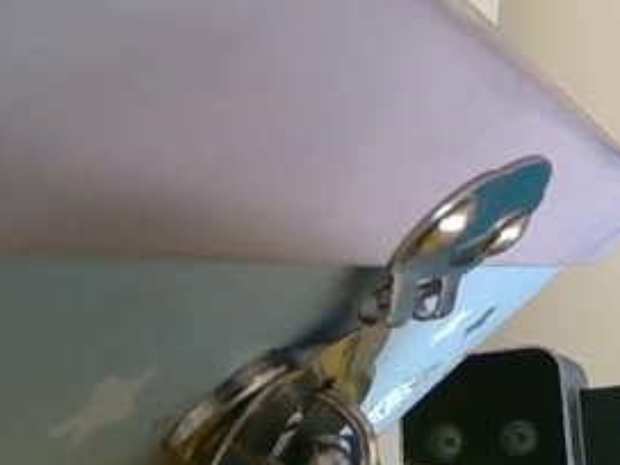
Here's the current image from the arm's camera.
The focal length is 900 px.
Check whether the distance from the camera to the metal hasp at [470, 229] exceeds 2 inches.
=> yes
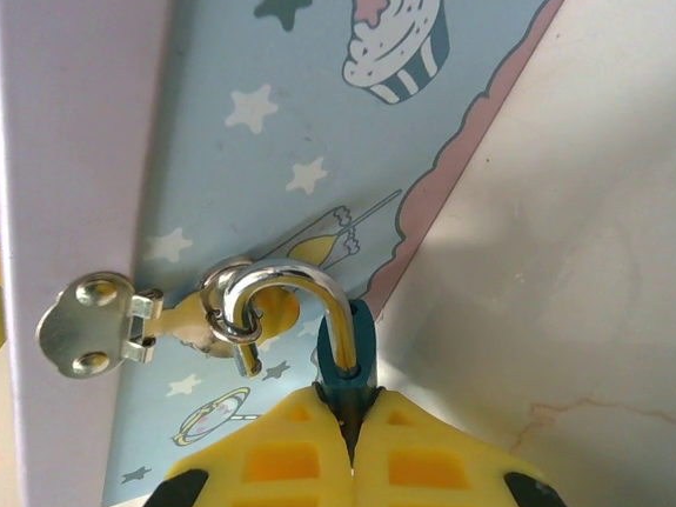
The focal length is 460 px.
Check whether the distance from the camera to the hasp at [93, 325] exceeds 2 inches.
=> yes
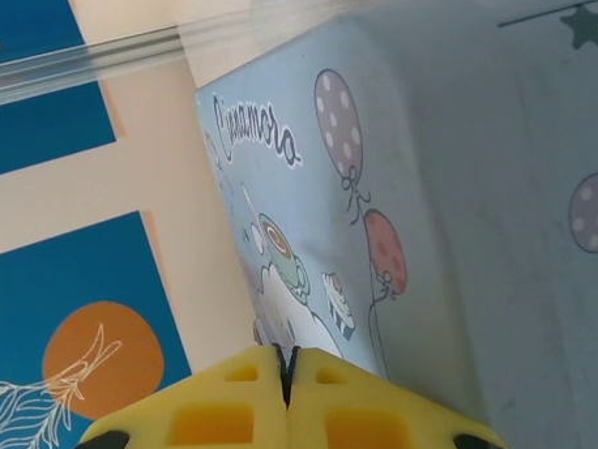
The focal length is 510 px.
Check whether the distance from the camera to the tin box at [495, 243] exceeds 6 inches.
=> no
